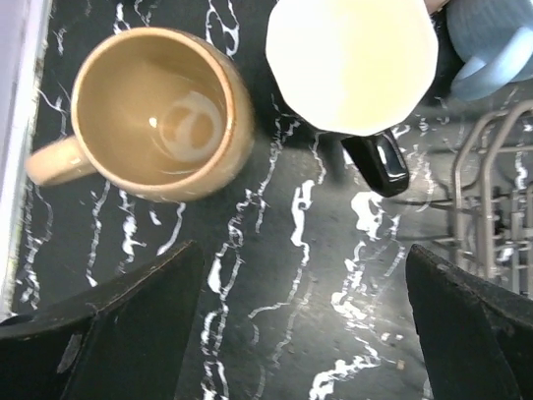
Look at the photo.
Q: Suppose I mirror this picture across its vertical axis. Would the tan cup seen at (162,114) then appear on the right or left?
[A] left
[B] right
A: B
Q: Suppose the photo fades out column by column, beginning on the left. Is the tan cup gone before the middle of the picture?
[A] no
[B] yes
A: B
